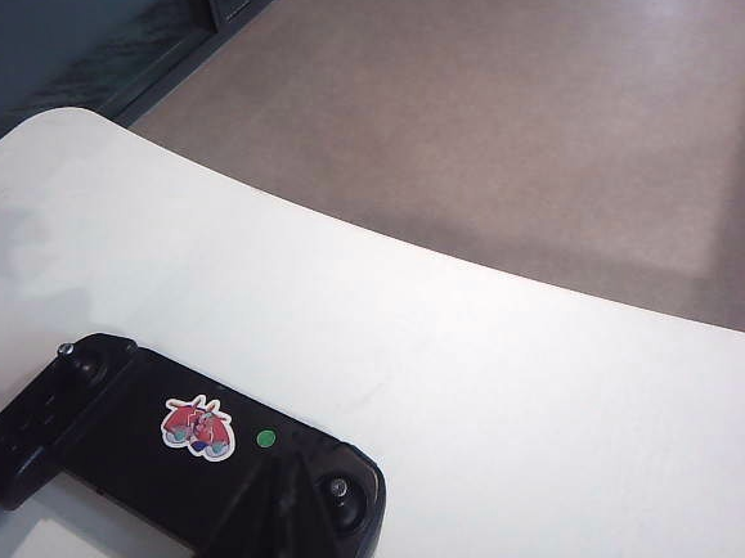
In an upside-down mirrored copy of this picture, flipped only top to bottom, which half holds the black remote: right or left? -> left
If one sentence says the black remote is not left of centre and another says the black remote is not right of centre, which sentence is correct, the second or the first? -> the second
